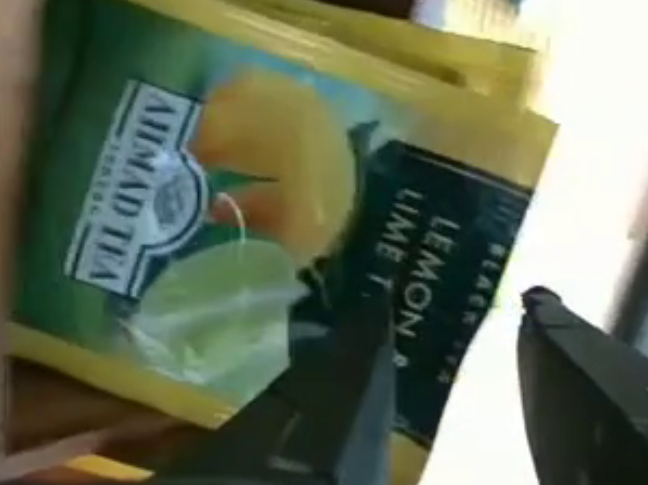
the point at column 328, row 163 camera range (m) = 0.10
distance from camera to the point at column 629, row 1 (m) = 0.26
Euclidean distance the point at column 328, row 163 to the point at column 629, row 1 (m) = 0.22
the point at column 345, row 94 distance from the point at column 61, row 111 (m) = 0.04
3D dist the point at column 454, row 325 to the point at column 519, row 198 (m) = 0.02
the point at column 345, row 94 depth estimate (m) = 0.10
